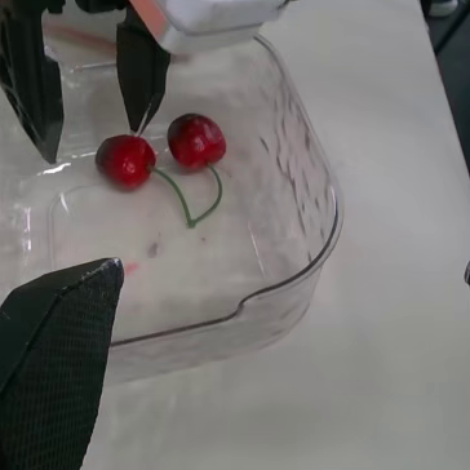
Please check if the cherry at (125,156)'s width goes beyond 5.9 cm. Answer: no
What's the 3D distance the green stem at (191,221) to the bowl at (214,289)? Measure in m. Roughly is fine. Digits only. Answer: 0.04
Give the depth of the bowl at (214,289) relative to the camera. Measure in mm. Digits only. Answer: 253
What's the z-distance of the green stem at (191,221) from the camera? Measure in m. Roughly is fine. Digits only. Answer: 0.27
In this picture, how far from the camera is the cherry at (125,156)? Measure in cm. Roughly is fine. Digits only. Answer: 27
